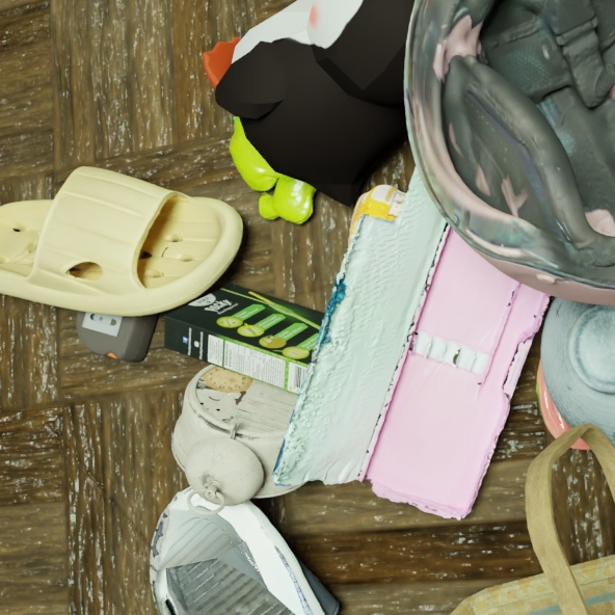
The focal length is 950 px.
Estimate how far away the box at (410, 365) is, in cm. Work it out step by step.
Edge pixels: (420, 174), (324, 483)
Physical size: about 21.1 cm
Size in pixels = sqrt((420 - 324)^2 + (483 - 174)^2) = 324 px
Depth = focal length * physical size / size in pixels = 950 * 21.1 / 324 = 61.9 cm
